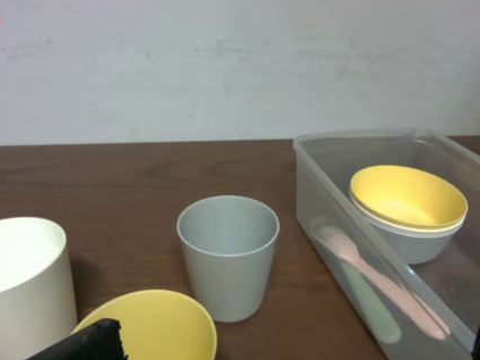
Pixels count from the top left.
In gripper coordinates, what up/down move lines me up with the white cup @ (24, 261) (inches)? Down: 3.5 in.
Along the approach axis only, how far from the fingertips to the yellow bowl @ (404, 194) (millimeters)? 316 mm.
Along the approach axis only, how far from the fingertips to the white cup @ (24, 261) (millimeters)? 158 mm.
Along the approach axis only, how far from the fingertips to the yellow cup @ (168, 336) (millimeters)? 101 mm.
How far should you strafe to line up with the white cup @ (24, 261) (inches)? Left: 7.9 in.
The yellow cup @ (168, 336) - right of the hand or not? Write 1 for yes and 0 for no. 0
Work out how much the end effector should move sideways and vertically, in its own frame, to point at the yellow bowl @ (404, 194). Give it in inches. Right: 5.1 in, down: 4.1 in.
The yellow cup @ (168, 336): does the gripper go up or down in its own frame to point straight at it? Down.
